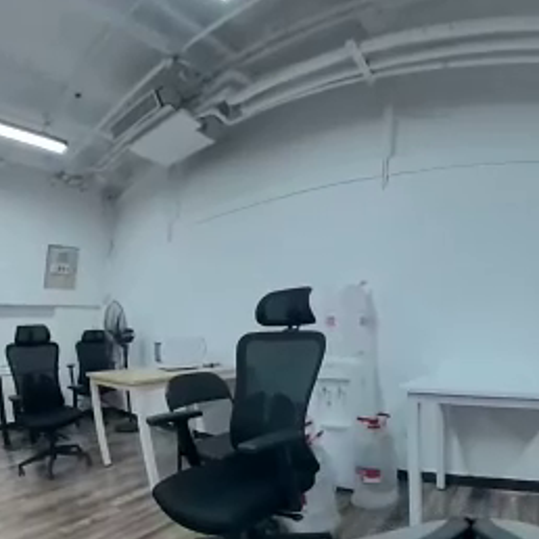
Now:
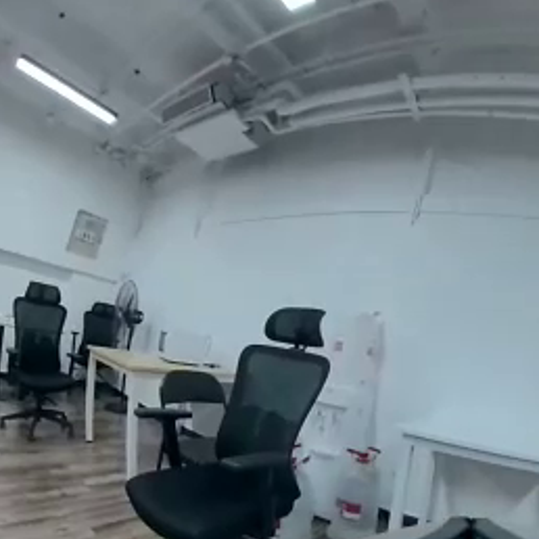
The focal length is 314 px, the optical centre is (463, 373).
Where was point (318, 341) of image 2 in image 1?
[310, 318]
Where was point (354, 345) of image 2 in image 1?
[346, 318]
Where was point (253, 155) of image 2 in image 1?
[211, 150]
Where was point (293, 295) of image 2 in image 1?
[277, 280]
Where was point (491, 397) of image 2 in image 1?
[489, 347]
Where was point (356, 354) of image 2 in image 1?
[349, 326]
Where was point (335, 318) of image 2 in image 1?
[322, 294]
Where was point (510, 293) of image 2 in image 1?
[492, 241]
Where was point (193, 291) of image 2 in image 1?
[178, 297]
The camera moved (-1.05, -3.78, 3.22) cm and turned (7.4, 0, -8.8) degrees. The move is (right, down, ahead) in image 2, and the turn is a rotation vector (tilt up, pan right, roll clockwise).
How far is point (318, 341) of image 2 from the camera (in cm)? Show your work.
Same point in image 1: (310, 318)
Lens distortion: too large to triangulate
Depth ≈ 129.5 cm
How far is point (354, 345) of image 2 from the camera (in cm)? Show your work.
Same point in image 1: (346, 318)
Lens distortion: small
Without the rotation = (346, 318) rotated by (-7.4, 0, 8.8) degrees = (355, 342)
Parallax in y = 342 - 345 = -3 px, too small to triangulate
Depth ≈ 189.8 cm
